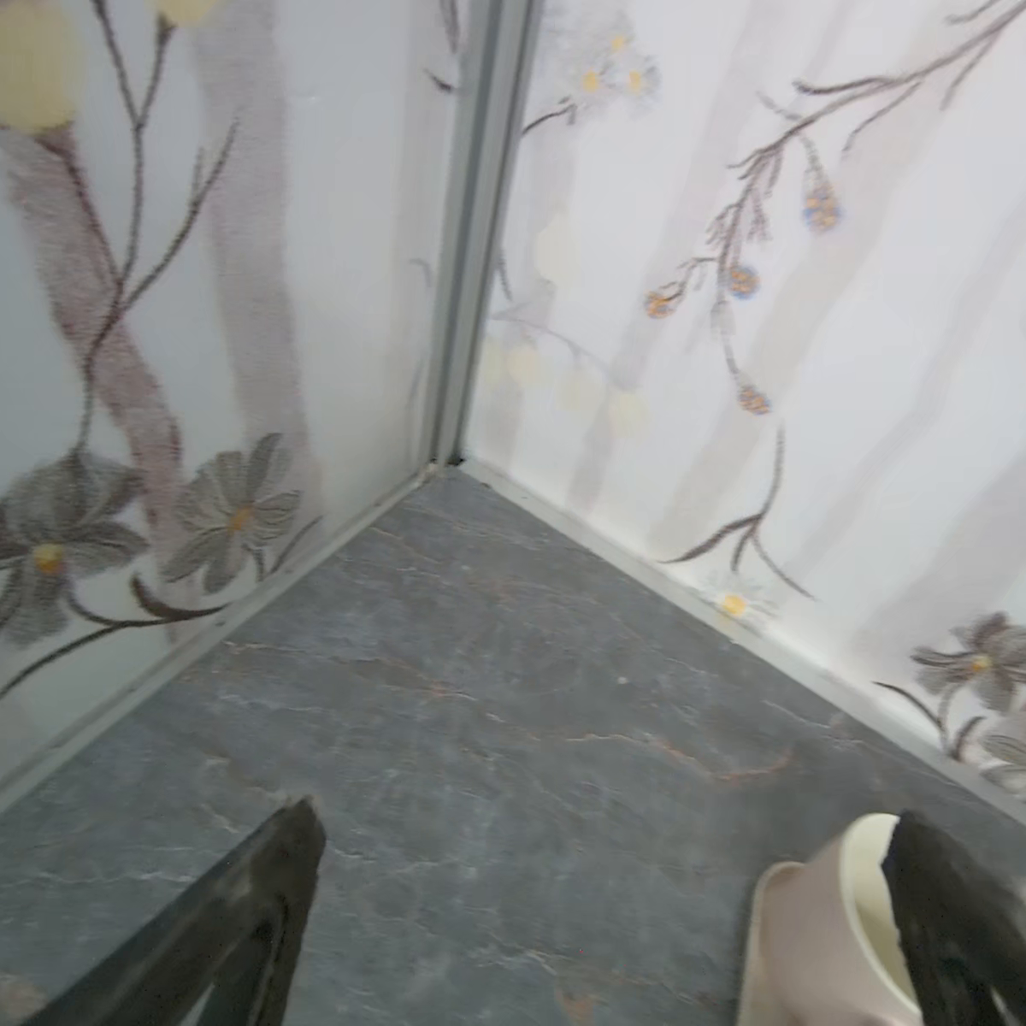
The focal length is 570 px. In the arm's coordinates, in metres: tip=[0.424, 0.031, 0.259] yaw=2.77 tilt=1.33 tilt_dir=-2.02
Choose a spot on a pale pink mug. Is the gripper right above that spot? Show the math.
Pale pink mug: at (817, 924)
Going straight down, the gripper lands: below the image
Offset right in the image: about 0.167 m
Offset up in the image: about 0.042 m
Image right, in the arm's axes = (cos(yaw), sin(yaw)) = (cos(2.77), sin(2.77)) = (-0.932, 0.363)
Image up, in the arm's axes = (-sin(yaw), cos(yaw)) = (-0.363, -0.932)
Move = offset right * image right + offset up * image up = 0.167 * (-0.932, 0.363) + 0.042 * (-0.363, -0.932) = (-0.171, 0.021) m
New position = tip + move = (0.424, 0.031) + (-0.171, 0.021) = (0.253, 0.052) m
Distance to move = sqrt((-0.171)^2 + 0.021^2) = 0.172 m
Lined up (within 0.02 m)? 0.172 >= 0.02, so no
